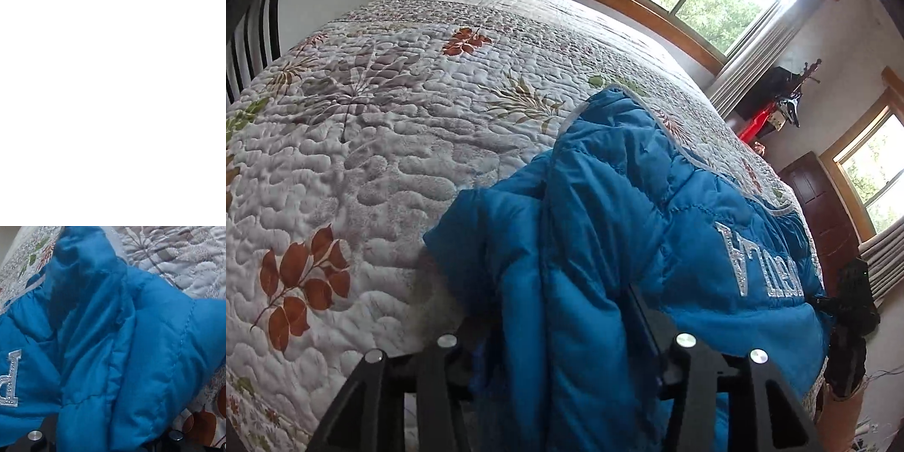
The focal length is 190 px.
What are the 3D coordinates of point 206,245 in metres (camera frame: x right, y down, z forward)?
(0.075, -0.075, 0.125)

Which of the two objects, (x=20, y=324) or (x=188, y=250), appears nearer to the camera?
(x=188, y=250)

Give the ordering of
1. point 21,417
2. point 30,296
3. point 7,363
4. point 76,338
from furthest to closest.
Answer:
point 30,296
point 7,363
point 21,417
point 76,338

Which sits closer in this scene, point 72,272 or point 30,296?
point 72,272

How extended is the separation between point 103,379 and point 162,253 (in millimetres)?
125

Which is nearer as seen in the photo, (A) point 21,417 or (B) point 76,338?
(B) point 76,338

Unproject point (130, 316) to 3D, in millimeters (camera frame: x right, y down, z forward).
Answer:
(9, -11, 95)

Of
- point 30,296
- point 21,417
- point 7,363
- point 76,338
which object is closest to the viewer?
point 76,338

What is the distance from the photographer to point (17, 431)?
4.81 inches

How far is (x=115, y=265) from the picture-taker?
10.0 centimetres

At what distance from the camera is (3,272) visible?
62.8 centimetres

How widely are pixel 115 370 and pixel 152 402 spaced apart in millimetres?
23

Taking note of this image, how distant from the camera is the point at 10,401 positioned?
0.447 ft

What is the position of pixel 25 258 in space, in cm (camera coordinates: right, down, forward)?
(-24.1, -23.1, 46.1)

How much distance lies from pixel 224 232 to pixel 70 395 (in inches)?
6.42

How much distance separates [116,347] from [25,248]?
1.891 ft

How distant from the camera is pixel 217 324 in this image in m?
0.071

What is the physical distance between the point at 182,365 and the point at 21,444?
75 mm

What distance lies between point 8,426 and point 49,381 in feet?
0.189

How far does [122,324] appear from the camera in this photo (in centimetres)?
9.3

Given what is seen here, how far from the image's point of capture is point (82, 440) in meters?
0.071

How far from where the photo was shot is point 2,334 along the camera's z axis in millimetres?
188

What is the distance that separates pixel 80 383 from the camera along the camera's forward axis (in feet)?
0.289
